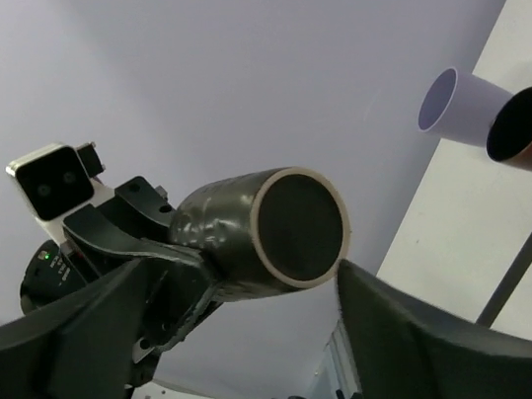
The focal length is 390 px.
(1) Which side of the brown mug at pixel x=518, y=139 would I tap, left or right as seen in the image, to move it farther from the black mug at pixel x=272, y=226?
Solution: Left
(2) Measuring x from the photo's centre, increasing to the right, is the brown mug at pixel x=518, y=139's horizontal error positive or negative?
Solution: Positive
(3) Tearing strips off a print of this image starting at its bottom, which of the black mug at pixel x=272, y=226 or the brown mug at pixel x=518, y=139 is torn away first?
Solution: The black mug
